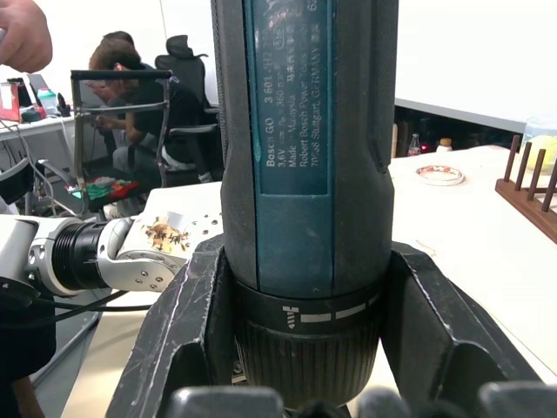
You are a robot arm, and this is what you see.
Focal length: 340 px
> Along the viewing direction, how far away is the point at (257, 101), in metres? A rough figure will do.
0.06 m.
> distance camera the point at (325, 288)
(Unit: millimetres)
68 mm.
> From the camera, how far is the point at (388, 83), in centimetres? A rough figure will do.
6 cm.
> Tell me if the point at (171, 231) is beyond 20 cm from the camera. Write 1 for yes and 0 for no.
1
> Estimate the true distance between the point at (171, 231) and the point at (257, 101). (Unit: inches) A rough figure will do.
9 in.
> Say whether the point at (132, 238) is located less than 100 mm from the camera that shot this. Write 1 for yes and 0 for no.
0
